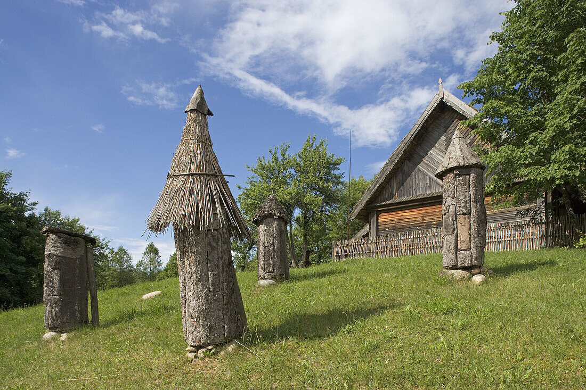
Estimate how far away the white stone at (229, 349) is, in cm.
542.6
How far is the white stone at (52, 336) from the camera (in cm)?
799.6
